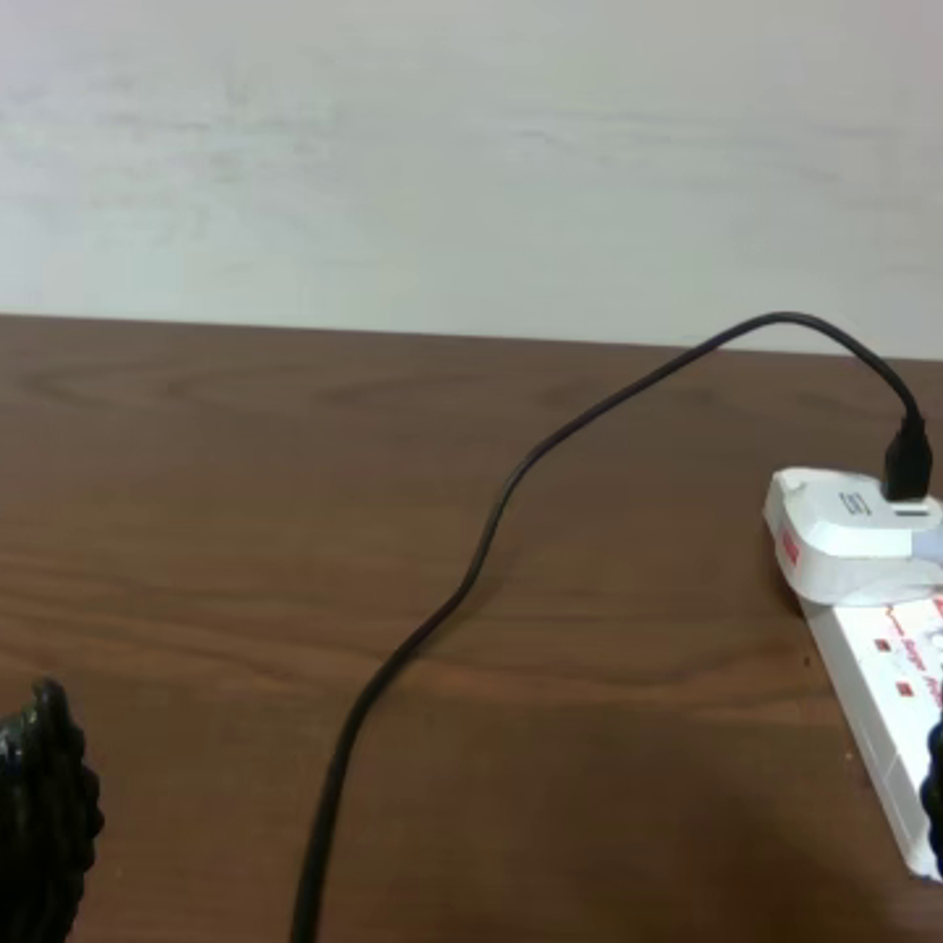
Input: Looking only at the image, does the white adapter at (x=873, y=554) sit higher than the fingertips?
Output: Yes.
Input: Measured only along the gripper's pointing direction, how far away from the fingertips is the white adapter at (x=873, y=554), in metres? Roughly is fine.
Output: 0.21 metres.
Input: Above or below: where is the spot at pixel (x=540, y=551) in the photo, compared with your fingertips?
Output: Above.
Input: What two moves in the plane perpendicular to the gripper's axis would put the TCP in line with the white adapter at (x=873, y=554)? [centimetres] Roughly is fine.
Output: Right by 14 centimetres, down by 9 centimetres.
